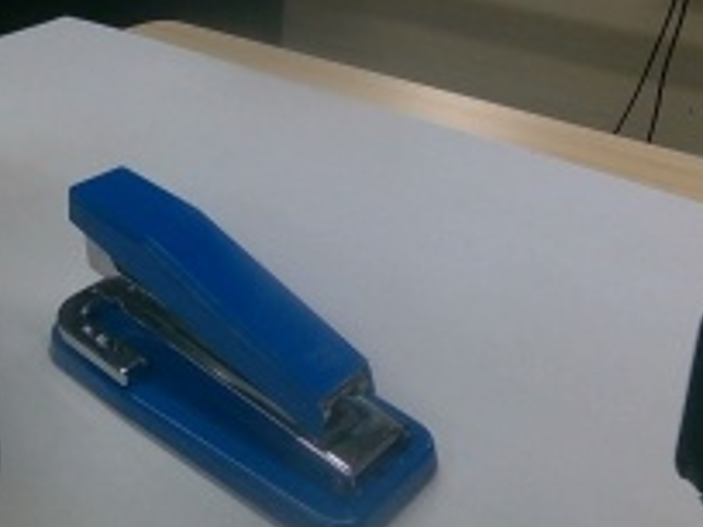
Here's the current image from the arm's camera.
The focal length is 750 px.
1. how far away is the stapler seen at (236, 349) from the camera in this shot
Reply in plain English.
It's roughly 20.5 cm from the lens.
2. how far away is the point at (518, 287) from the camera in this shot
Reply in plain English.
It's roughly 30.1 cm from the lens.
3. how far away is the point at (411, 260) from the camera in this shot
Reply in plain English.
It's roughly 31.2 cm from the lens.
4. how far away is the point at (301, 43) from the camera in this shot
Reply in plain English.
It's roughly 172.1 cm from the lens.
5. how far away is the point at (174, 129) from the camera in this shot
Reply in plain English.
It's roughly 41.2 cm from the lens.
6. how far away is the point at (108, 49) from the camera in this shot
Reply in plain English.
It's roughly 52.4 cm from the lens.
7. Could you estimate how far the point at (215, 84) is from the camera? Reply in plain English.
It's about 47.0 cm away.
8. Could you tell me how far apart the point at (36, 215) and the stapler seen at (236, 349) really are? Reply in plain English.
The distance is about 17.2 cm.
